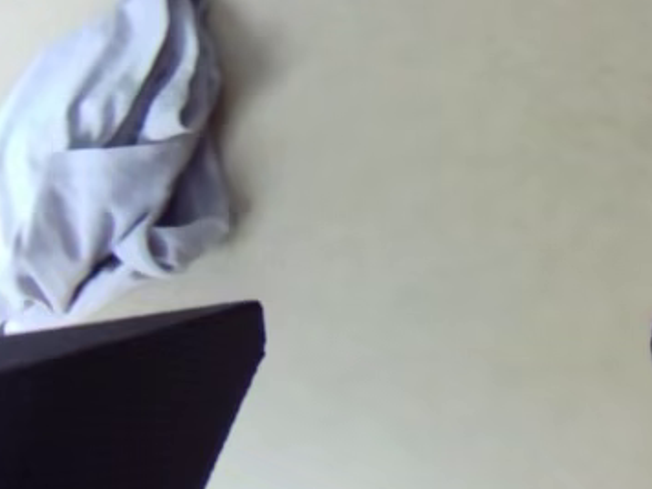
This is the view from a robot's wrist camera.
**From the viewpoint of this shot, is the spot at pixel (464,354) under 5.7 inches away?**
Nope

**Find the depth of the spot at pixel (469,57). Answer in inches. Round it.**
11 inches from the camera.

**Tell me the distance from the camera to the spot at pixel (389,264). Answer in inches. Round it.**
The spot at pixel (389,264) sits about 12 inches away.

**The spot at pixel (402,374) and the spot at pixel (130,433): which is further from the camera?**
The spot at pixel (402,374), it's more distant.

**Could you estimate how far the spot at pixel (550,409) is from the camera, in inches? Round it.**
Looks like 10 inches.

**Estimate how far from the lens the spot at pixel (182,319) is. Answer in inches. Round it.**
3 inches from the camera.

